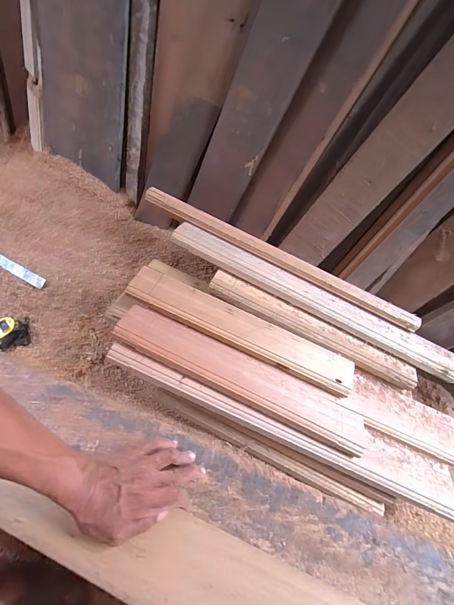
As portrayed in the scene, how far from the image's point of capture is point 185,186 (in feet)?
2.816

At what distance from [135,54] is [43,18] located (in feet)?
1.006

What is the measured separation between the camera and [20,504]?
15.82 inches

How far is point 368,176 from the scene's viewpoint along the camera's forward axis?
0.635m

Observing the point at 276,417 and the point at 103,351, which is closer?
the point at 276,417

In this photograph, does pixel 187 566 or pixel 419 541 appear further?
pixel 419 541

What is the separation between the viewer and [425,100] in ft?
1.759

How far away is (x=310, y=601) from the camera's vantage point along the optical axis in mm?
361

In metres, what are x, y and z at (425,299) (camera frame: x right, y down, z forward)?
(0.462, -0.007, 0.733)

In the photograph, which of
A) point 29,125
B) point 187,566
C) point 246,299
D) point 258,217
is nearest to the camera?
point 187,566

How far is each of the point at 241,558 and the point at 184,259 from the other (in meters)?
0.693

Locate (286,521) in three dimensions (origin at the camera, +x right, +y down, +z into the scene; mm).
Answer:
(82, 305, 436)

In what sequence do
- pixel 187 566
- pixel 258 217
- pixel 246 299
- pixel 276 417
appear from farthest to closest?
pixel 258 217 > pixel 246 299 > pixel 276 417 > pixel 187 566

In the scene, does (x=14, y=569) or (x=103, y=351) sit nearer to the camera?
(x=103, y=351)

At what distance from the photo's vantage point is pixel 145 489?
1.284ft

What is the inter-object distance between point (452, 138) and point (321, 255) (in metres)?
0.327

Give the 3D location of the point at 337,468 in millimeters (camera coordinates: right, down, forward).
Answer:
(206, 308, 583)

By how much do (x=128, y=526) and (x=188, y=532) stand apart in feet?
0.247

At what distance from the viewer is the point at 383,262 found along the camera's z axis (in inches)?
28.71

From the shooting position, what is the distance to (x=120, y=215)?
0.962m

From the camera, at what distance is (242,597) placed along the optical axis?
0.360 m

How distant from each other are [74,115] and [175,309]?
2.251ft

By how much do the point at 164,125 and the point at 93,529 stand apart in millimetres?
839
